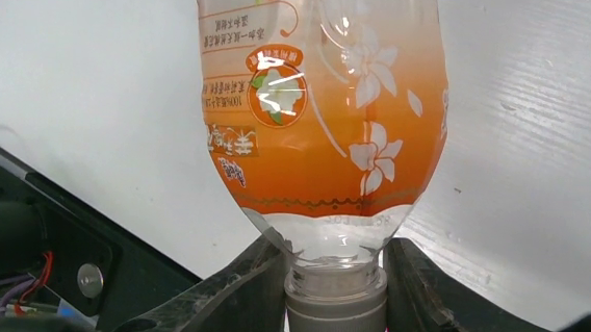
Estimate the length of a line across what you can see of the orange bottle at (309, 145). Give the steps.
Physical size ~ 5.6 cm
Edge pixels: (210, 152), (445, 137)
Size in the image = sqrt((445 - 210)**2 + (152 - 137)**2) = 235 px
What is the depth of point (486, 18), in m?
0.266
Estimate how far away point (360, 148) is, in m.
0.095
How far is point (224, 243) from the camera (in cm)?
34.0
